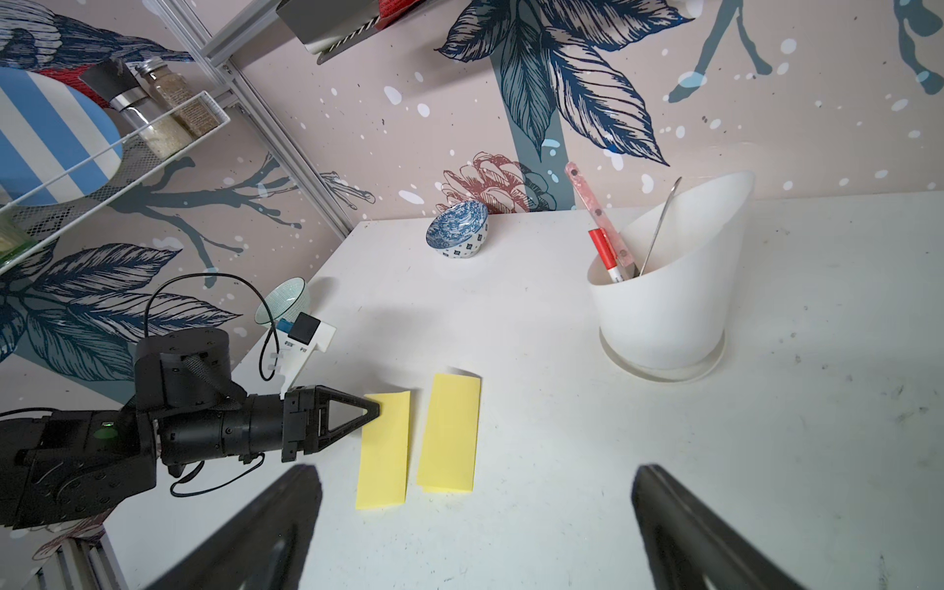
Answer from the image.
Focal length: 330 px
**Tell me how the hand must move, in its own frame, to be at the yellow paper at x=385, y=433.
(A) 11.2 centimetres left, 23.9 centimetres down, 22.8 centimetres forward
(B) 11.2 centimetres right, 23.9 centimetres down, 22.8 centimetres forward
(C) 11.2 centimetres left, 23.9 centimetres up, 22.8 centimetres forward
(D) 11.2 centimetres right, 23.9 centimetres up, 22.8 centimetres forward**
A

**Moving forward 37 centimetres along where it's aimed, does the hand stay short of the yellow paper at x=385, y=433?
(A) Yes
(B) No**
B

